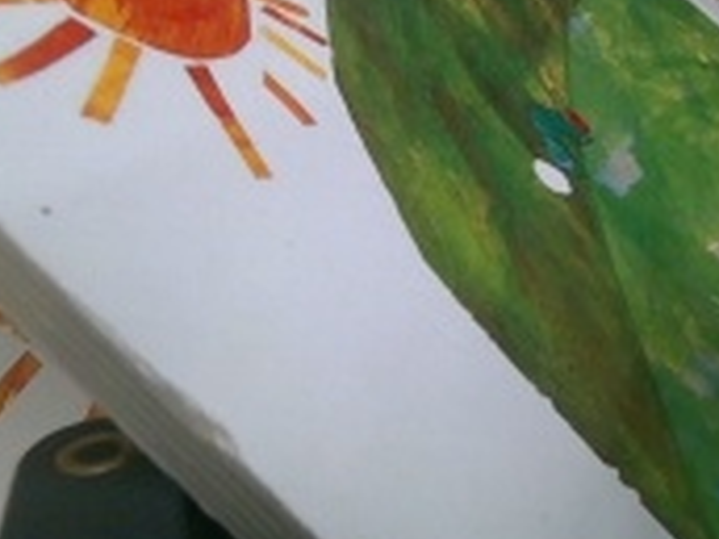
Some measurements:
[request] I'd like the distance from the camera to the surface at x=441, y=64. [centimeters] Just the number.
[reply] 10.0
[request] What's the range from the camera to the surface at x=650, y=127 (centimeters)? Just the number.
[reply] 12.6
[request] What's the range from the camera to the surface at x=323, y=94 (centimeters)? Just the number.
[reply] 8.6
